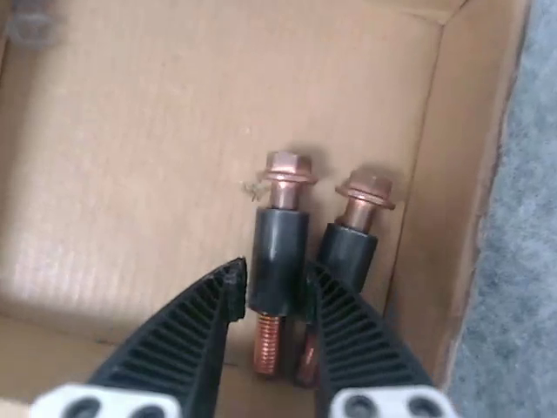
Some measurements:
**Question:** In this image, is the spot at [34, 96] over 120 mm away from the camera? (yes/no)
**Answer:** Yes

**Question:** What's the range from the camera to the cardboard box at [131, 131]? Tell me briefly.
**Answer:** 149 mm from the camera.

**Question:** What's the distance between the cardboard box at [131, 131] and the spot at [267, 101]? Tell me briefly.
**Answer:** Looks like 53 mm.

